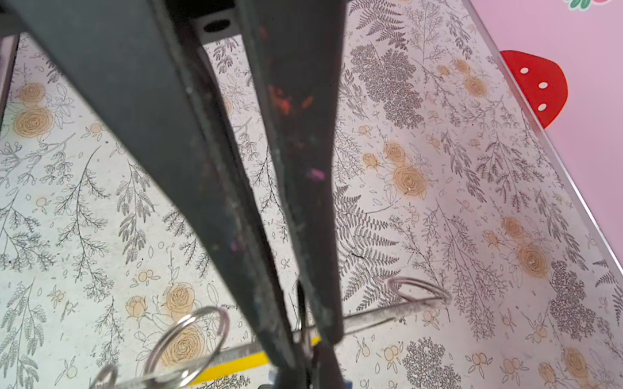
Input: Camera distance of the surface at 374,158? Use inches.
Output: about 20 in
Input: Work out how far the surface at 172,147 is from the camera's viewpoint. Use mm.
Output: about 64 mm
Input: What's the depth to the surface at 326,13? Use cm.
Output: about 6 cm
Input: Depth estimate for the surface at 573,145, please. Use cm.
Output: about 58 cm
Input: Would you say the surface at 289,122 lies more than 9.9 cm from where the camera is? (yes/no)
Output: no
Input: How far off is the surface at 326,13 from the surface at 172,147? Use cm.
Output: about 3 cm
